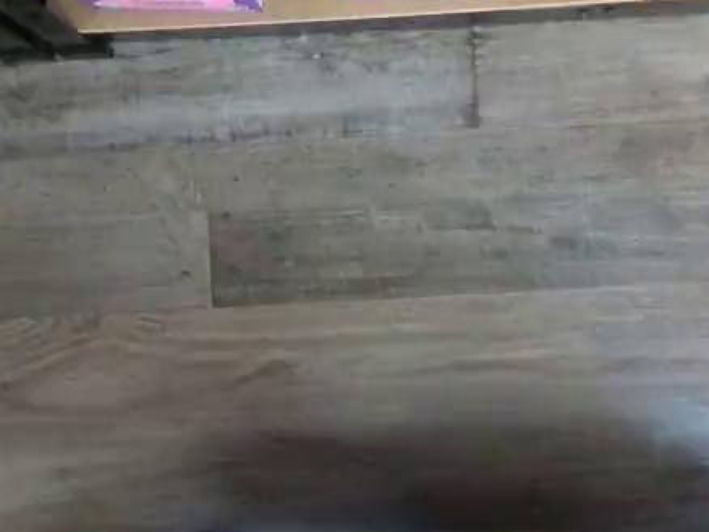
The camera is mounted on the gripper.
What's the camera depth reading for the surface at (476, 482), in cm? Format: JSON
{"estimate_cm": 82.8}
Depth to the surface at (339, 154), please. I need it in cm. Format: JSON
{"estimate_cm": 84.6}
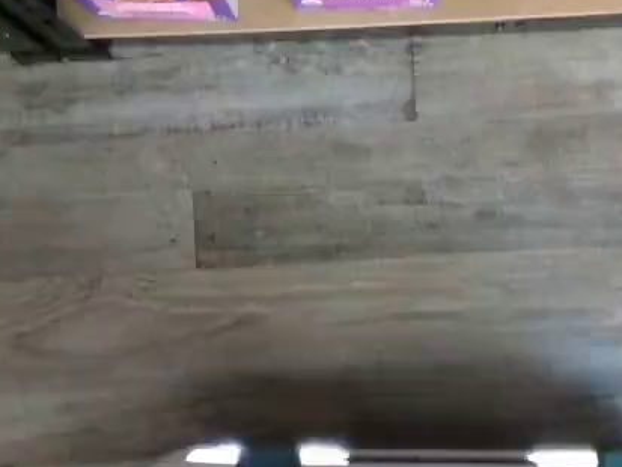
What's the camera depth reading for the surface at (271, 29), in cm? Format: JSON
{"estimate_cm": 90.3}
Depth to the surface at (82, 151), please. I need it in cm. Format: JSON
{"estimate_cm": 97.9}
